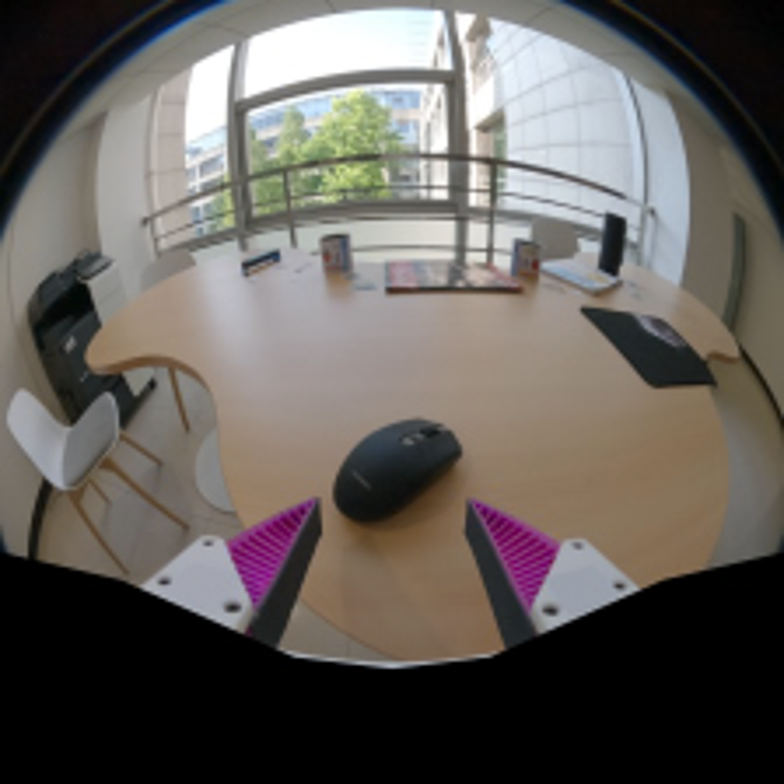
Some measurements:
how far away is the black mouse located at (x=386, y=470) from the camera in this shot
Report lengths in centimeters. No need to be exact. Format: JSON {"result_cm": 21}
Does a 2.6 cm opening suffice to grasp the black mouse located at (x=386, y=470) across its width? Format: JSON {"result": false}
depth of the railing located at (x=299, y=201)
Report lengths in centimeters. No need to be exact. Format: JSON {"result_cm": 167}
